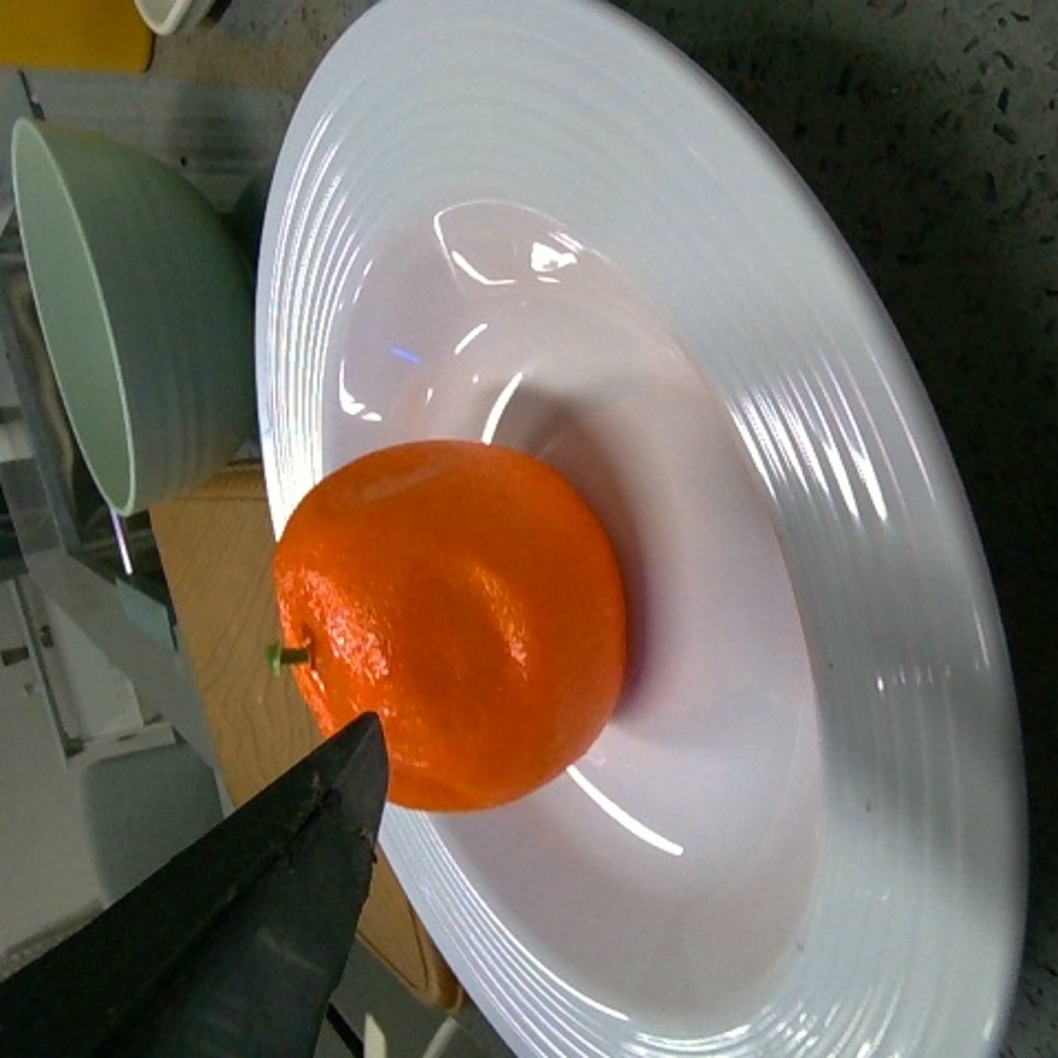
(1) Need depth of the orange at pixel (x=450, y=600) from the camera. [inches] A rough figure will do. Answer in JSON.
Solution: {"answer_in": 6}
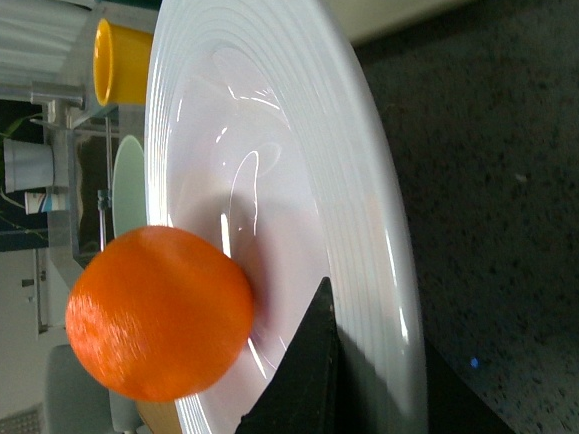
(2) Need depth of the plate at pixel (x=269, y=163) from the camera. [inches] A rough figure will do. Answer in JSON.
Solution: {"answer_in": 6}
